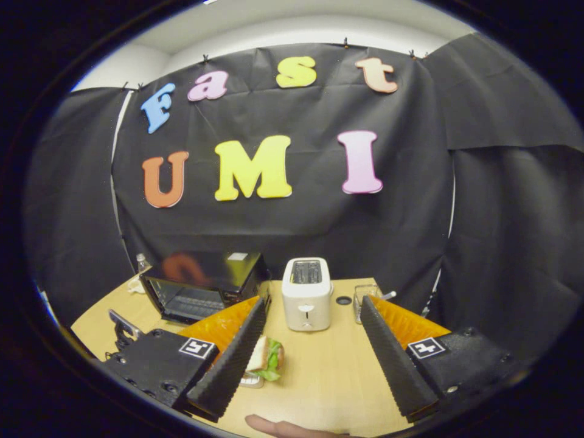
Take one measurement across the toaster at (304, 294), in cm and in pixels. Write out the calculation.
Actual size ≈ 12.7 cm
Opposite edges: (281, 294), (331, 294)
Size in the image = 331 - 281 = 50 px
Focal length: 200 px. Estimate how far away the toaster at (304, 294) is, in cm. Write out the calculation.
Depth = focal length · actual size / size in the image = 200 · 12.7 / 50 = 50.8 cm
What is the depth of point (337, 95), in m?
0.686
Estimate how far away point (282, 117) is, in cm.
72.6
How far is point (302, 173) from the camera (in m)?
0.785
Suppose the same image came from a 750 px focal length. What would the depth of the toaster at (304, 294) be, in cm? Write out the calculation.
Depth = focal length · actual size / size in the image = 750 · 12.7 / 50 = 190.5 cm
